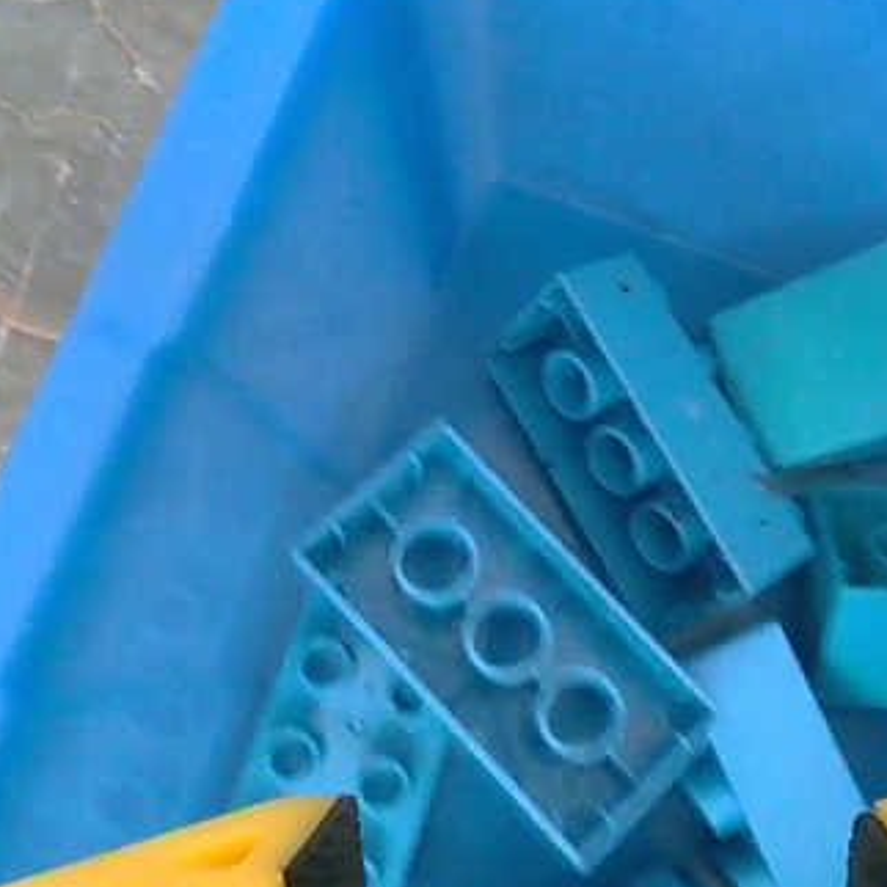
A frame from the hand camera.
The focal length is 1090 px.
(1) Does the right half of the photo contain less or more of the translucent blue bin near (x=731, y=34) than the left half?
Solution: more
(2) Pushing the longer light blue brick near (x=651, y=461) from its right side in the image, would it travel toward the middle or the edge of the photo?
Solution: the middle
